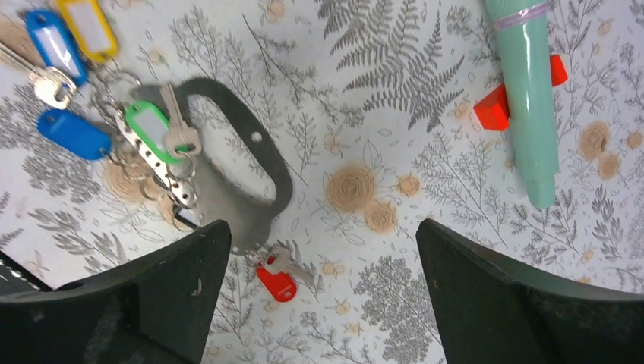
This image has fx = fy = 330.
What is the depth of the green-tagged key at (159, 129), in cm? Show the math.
Real size ~ 2.3 cm
Opposite edges: (143, 143), (169, 121)
Apparent size = sqrt((169 - 143)**2 + (143 - 121)**2) = 34 px
Distance = focal length * real size / apparent size = 330 * 2.3 / 34 = 22.3 cm
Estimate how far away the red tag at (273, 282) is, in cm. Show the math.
Real size ~ 2.1 cm
Opposite edges: (266, 288), (285, 273)
Apparent size = sqrt((285 - 266)**2 + (288 - 273)**2) = 24 px
Distance = focal length * real size / apparent size = 330 * 2.1 / 24 = 28.9 cm
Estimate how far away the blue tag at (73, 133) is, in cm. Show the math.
Real size ~ 2.3 cm
Opposite edges: (65, 149), (82, 119)
Apparent size = sqrt((82 - 65)**2 + (149 - 119)**2) = 34 px
Distance = focal length * real size / apparent size = 330 * 2.3 / 34 = 22.3 cm
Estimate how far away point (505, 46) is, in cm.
26.1
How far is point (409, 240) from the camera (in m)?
0.318
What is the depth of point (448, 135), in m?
0.298
